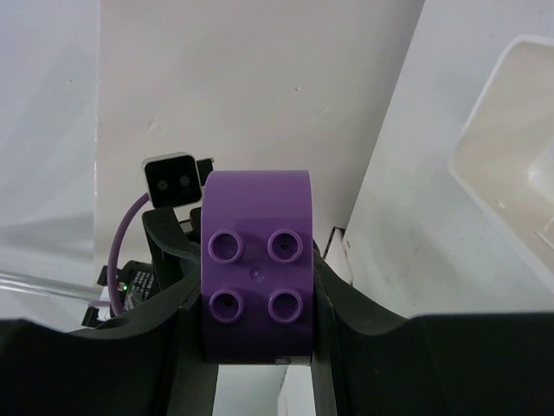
If I'm looking through this camera, how far away is the point at (413, 313)?
A) 18.8 cm
B) 38.6 cm
B
How far does the camera sit from the point at (11, 201)?
A) 25.4 cm
B) 45.3 cm
C) 81.0 cm
C
What's the depth to the point at (510, 276)?
A) 25.7 cm
B) 44.8 cm
A
distance from camera to the point at (510, 275)?
A) 25.7 cm
B) 55.5 cm
C) 119.7 cm
D) 258.2 cm
A
What's the depth to the point at (113, 275)?
A) 29.9 cm
B) 14.5 cm
C) 61.7 cm
D) 127.2 cm
A
Range to the point at (369, 146)?
A) 141.8 cm
B) 282.0 cm
C) 71.4 cm
C
